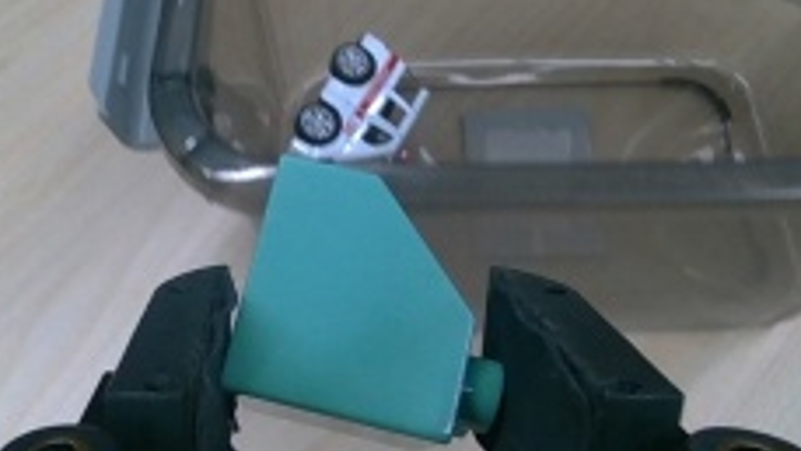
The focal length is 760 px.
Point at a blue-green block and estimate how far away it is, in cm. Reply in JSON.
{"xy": [351, 340], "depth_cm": 9.5}
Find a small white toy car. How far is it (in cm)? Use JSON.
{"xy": [351, 127], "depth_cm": 27.7}
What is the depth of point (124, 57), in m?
0.21
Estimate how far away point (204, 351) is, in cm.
8.6
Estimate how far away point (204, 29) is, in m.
0.20
